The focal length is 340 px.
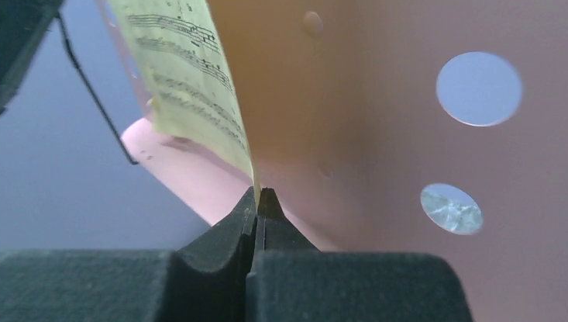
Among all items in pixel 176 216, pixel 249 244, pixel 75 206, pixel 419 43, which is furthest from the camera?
pixel 176 216

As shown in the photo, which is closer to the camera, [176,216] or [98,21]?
[98,21]

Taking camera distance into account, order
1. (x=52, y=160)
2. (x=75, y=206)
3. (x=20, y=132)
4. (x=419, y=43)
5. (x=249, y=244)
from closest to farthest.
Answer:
(x=249, y=244) → (x=419, y=43) → (x=20, y=132) → (x=52, y=160) → (x=75, y=206)

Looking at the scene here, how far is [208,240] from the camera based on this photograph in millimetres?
87

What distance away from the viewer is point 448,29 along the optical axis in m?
0.10

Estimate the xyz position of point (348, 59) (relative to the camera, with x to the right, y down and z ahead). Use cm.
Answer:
(2.5, -3.9, 12.9)

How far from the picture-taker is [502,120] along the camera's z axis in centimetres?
10.1

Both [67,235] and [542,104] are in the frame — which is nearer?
[542,104]

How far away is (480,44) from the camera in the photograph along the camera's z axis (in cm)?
9.5

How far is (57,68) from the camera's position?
0.51 metres

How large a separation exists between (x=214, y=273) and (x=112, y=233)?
2.363 ft

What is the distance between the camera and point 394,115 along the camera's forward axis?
0.418 feet

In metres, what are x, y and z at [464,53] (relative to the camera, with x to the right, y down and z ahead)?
(0.053, -0.032, 0.099)

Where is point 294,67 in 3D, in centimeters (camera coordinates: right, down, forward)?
(0.4, -4.1, 14.9)

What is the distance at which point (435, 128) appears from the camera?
11.8 cm

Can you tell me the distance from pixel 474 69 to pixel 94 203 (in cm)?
67.3

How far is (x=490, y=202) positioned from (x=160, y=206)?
707 millimetres

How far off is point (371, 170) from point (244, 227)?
7.3cm

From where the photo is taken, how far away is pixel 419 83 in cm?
11.4

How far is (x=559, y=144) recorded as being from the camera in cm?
9.3

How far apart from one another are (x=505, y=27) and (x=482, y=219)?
65mm

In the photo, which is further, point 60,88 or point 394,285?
point 60,88
